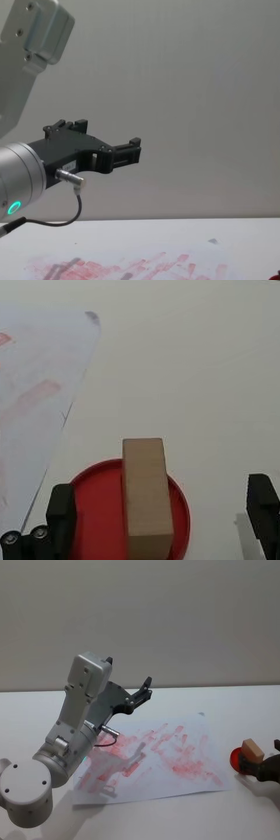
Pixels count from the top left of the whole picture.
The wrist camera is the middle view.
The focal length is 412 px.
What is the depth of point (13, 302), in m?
0.298
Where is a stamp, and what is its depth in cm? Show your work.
Location: (148, 495)
Opposite edges: (124, 501), (169, 499)
Size in the image = sqrt((169 - 124)^2 + (501 - 499)^2) = 45 px
Actual size: about 1.8 cm
Distance from the camera = focal length * actual size / size in the image = 412 * 1.8 / 45 = 16.5 cm
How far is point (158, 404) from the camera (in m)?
0.251
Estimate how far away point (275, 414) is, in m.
0.254
